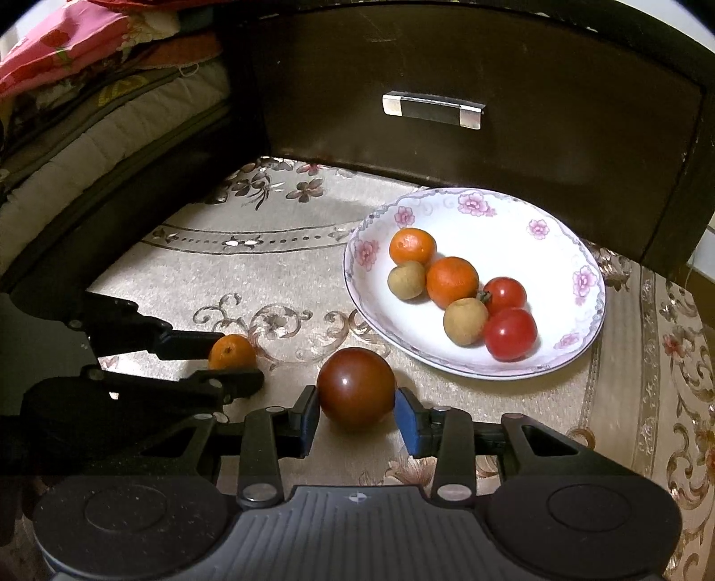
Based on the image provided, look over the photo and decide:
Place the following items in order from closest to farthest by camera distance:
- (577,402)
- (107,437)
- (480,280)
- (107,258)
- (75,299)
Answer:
(107,437), (75,299), (577,402), (480,280), (107,258)

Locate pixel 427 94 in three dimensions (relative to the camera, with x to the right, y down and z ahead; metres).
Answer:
(0.059, -0.194, 0.241)

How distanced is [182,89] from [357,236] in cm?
30.9

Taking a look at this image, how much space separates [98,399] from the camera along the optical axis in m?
0.092

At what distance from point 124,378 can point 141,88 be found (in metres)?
0.348

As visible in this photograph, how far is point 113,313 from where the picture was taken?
14.6 centimetres

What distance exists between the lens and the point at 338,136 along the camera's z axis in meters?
0.326

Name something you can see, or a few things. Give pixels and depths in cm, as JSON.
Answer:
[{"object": "dark red tomato", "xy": [356, 391], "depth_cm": 13.3}, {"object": "metal handle", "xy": [432, 110], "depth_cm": 23.6}, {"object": "white flowered plate", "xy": [559, 242], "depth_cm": 22.2}]

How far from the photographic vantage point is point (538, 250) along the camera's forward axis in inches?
9.24

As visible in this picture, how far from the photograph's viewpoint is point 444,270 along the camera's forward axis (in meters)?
0.203

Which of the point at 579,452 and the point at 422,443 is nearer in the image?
the point at 579,452

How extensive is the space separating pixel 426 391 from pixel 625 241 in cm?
23.7

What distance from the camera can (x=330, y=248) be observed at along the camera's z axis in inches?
10.89

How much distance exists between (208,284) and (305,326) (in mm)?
104

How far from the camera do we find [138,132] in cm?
26.8

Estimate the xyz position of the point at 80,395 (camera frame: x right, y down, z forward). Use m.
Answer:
(-0.105, 0.030, 0.088)

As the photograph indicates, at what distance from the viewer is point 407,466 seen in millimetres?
160

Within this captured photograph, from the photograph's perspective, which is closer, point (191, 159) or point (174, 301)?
point (174, 301)
